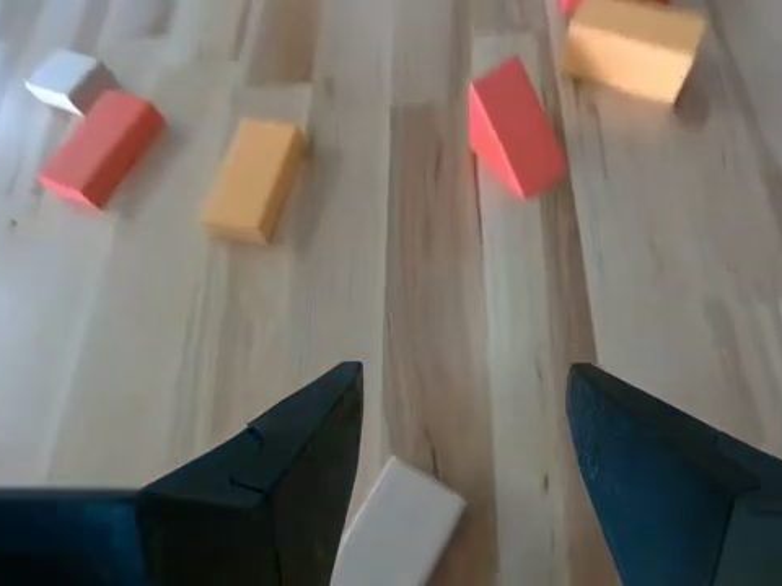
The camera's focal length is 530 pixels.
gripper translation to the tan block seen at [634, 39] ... 9 cm to the right, 9 cm up, 18 cm forward.
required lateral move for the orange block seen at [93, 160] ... Left.
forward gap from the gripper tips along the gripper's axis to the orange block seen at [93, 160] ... 17 cm.
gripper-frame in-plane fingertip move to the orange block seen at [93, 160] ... 17 cm to the left, 3 cm up.
